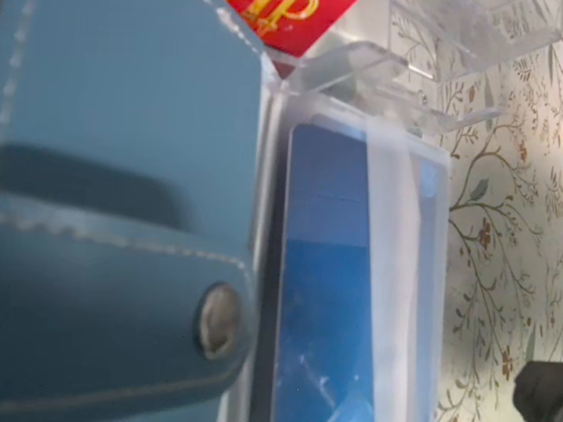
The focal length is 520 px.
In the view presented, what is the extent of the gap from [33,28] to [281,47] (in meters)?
0.070

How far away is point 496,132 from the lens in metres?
0.288

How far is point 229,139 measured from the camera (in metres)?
0.095

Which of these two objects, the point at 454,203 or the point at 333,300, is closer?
the point at 333,300

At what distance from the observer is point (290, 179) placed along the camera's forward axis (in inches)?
4.38

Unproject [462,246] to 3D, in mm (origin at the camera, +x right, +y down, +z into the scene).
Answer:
(88, 16, 245)

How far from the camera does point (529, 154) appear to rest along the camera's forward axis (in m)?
0.340

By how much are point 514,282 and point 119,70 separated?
289 millimetres

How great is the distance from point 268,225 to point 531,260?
28.5cm

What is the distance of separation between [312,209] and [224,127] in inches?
1.19

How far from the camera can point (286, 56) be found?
0.126 metres

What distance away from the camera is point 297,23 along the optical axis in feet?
0.387

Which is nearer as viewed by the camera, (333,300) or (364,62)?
(333,300)

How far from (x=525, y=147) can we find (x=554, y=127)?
8.8 cm

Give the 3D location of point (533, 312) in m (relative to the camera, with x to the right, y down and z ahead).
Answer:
(0.169, 0.063, 0.336)

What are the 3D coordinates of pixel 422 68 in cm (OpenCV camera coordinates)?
(6.0, -5.6, 21.5)

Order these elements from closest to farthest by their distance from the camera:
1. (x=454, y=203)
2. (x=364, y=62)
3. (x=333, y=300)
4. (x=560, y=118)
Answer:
(x=333, y=300) → (x=364, y=62) → (x=454, y=203) → (x=560, y=118)

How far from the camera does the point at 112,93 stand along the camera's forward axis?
72mm

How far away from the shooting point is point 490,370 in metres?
0.267

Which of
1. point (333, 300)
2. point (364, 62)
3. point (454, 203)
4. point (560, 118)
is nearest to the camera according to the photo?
point (333, 300)

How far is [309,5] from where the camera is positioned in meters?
0.115
